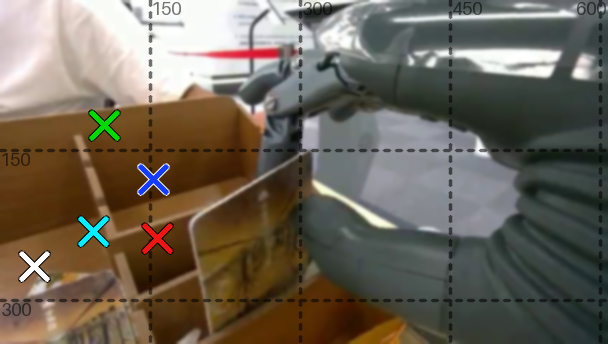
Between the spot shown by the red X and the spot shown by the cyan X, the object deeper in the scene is the spot shown by the cyan X.
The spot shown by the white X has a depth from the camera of 15.6 cm.
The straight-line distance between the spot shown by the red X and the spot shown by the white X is 7.8 cm.
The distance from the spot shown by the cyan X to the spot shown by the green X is 6.1 cm.
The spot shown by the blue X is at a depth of 19.9 cm.
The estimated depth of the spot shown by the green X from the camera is 17.1 cm.
